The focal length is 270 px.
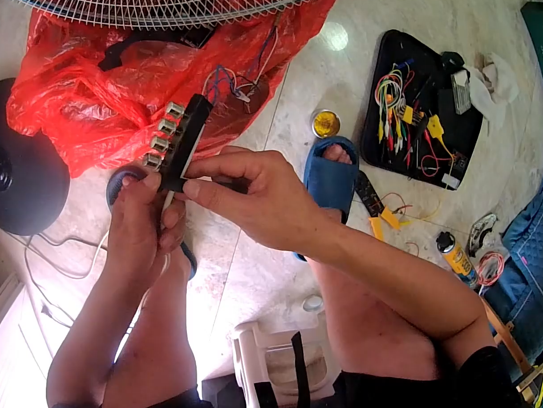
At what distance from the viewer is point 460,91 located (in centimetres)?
47.1

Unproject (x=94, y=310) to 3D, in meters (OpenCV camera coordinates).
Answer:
(-0.181, 0.108, 0.222)

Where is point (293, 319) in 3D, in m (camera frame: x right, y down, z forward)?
(0.068, 0.332, 0.736)

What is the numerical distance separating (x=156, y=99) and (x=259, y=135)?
0.217 metres

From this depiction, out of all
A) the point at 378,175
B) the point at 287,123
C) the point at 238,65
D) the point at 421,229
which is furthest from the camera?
the point at 421,229

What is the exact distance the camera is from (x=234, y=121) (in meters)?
0.386

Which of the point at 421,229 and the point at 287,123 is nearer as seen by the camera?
the point at 287,123

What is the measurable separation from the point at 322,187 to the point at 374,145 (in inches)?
5.59

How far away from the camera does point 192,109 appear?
0.217 m

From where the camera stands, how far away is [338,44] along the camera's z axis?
430 mm

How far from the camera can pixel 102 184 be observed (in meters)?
0.476

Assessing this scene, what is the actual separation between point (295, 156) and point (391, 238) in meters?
0.342

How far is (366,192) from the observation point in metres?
0.575

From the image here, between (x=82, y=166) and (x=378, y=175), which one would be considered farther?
(x=378, y=175)

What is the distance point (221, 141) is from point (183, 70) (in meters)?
0.134

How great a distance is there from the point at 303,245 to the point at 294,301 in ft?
1.713

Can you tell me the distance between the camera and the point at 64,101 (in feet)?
0.880

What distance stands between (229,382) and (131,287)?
0.838 m

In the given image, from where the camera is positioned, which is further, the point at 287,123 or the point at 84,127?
the point at 287,123

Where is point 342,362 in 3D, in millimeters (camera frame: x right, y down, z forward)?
(96, 202, 300)

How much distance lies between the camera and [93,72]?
9.52 inches

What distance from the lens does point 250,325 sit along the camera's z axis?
705mm

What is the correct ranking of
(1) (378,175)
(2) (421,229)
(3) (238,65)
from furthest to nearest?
(2) (421,229) > (1) (378,175) > (3) (238,65)
